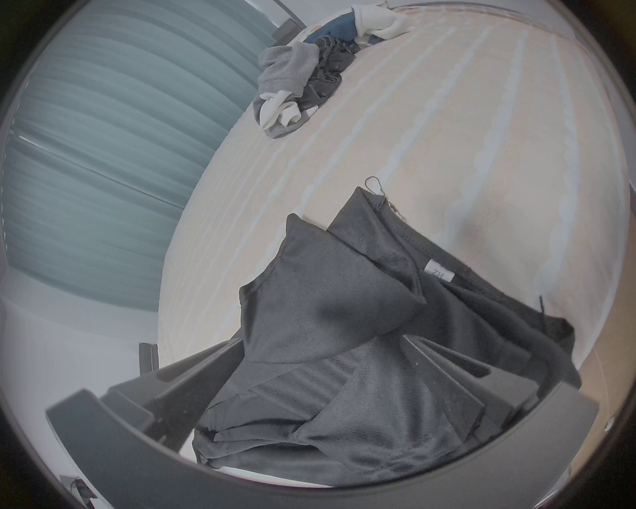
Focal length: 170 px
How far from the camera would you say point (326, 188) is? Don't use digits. Nineteen centimetres.
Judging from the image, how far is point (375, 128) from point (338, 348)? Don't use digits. Twenty-three centimetres.
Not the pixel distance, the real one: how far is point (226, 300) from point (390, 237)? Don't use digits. Twenty-six centimetres.
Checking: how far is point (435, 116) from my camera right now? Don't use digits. Twelve centimetres.
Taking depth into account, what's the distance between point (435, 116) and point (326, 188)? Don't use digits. Fourteen centimetres.
